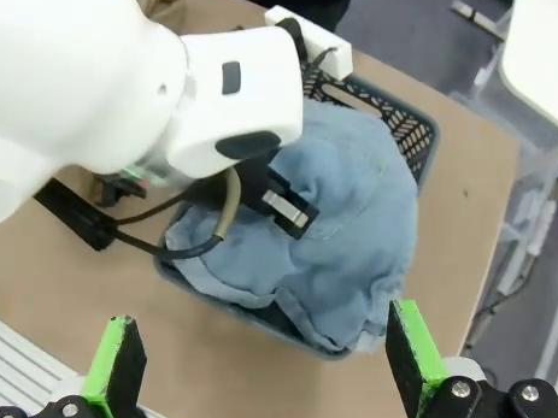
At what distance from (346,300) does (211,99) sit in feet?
0.86

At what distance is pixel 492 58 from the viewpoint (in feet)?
5.91

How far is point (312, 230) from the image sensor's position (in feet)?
1.32

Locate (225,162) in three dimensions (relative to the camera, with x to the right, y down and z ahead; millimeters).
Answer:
(-28, -25, 228)

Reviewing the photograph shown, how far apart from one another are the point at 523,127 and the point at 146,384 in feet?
5.97

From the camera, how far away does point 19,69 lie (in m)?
0.14

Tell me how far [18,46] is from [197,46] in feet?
0.34

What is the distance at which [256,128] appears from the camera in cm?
20.5

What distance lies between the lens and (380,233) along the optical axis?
40.1cm

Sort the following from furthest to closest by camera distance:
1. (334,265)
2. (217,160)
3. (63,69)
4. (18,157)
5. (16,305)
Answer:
(16,305)
(334,265)
(217,160)
(18,157)
(63,69)

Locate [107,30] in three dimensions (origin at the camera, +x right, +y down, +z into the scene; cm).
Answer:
(-7.1, -7.4, 16.2)

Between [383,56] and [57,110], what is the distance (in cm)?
175.5

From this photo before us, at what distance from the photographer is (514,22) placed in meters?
0.74

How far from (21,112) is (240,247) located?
0.899 ft

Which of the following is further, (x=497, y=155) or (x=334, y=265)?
(x=497, y=155)

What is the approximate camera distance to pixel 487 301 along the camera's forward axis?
1545 millimetres

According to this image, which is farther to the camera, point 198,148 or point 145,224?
point 145,224

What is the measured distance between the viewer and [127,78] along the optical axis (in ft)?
0.58

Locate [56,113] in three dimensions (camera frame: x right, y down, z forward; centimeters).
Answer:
(-9.4, -4.0, 16.6)

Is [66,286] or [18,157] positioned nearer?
[18,157]

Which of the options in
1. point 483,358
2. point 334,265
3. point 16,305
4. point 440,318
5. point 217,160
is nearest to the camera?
point 217,160

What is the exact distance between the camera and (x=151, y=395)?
502 mm

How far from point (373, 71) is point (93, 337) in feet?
1.82
